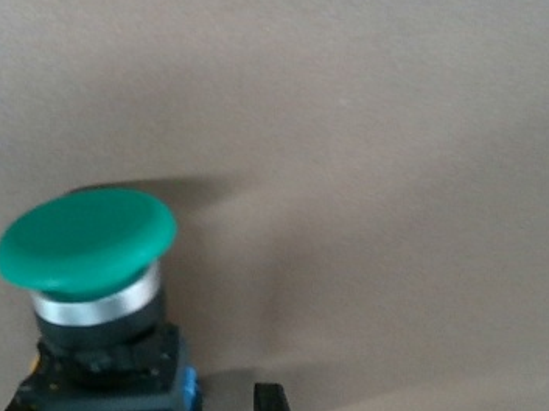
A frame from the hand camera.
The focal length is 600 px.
Tell me the distance from the camera to point (325, 260).
=> 15.4 centimeters
Checking: how far is point (327, 112) from my camera right now?
=> 14.1 centimeters
Tell me the distance from the camera to point (389, 0).
=> 13.4 centimeters
Camera distance of point (280, 72)?
=> 13.7 centimeters
